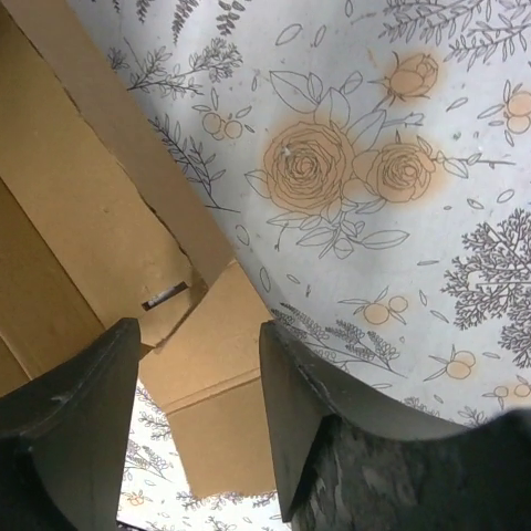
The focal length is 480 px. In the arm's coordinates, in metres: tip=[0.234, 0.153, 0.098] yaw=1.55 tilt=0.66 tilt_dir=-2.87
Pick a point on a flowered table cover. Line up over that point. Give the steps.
Flowered table cover: pixel (413, 141)
Spot straight below the gripper: (243, 262)
Gap right in the image: about 0.074 m
Gap up in the image: about 0.058 m
Image right, in the arm's axes = (cos(yaw), sin(yaw)) = (cos(1.55), sin(1.55)) = (0.021, 1.000)
Image up, in the arm's axes = (-sin(yaw), cos(yaw)) = (-1.000, 0.021)
Move = gap right * image right + gap up * image up = 0.074 * (0.021, 1.000) + 0.058 * (-1.000, 0.021) = (-0.056, 0.075) m
New position = tip + move = (0.234, 0.153) + (-0.056, 0.075) = (0.178, 0.228) m
Distance to move = sqrt((-0.056)^2 + 0.075^2) = 0.094 m
Lined up before moving (within 0.02 m)? 0.094 >= 0.02, so no
